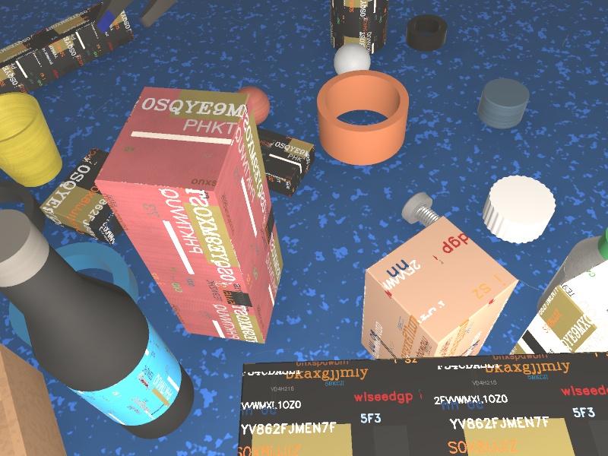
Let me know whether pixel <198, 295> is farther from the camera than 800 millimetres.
No.
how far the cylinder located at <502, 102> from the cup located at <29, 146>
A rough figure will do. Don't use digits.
Four hundred seventy-nine millimetres.
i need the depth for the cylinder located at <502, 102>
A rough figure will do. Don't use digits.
Five hundred thirty-two millimetres.
